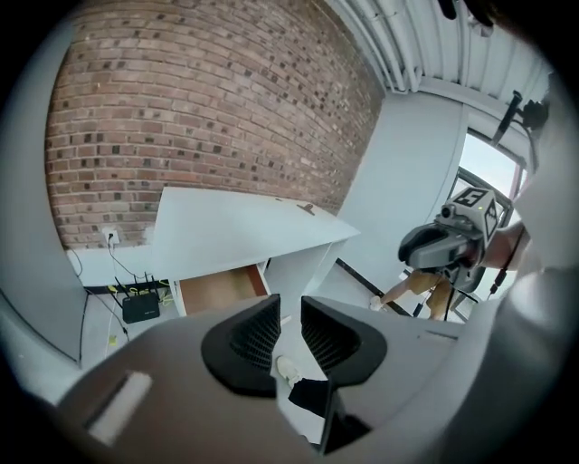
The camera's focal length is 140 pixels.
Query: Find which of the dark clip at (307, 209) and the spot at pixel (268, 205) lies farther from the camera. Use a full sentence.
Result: Of the two, the dark clip at (307, 209) and the spot at pixel (268, 205), the farther is the dark clip at (307, 209).
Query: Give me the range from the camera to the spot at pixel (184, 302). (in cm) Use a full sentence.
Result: The camera is separated from the spot at pixel (184, 302) by 37.0 centimetres.
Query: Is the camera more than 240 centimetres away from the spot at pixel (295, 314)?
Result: no
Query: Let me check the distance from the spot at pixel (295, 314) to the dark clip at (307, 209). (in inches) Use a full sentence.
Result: The straight-line distance between the spot at pixel (295, 314) and the dark clip at (307, 209) is 33.5 inches.
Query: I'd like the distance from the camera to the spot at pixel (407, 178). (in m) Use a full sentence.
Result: From the viewpoint of this photo, the spot at pixel (407, 178) is 1.261 metres away.
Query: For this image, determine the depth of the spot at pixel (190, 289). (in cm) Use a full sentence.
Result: The distance from the camera to the spot at pixel (190, 289) is 40.7 centimetres.
